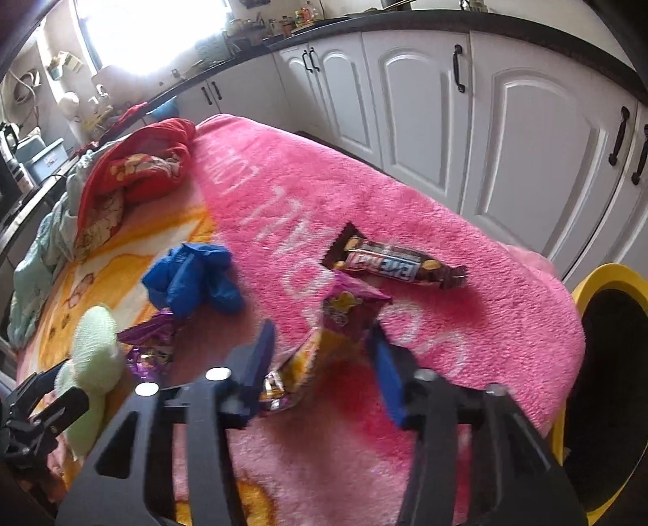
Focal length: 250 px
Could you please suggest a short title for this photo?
Robot grippers over a candy-strewn towel
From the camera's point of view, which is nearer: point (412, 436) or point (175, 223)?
Should be point (412, 436).
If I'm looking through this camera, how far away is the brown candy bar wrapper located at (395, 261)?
Roughly 0.130 m from the viewpoint.
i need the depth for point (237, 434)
The camera is 0.103 m from point (237, 434).
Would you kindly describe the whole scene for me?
Dark gripper jaws reach in from the bottom of the view toward brightly wrapped sweets, a crumpled blue item and a pale green knobbly object. A red patterned cloth and a pale teal cloth lie farther back. White cabinets with a dark countertop curve around the background beneath a bright window.
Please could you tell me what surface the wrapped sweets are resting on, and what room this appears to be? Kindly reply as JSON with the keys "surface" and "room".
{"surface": "fuzzy pink towel or blanket with yellow and orange areas", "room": "kitchen"}
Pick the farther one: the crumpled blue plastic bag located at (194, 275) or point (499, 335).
I'd go with the crumpled blue plastic bag located at (194, 275).
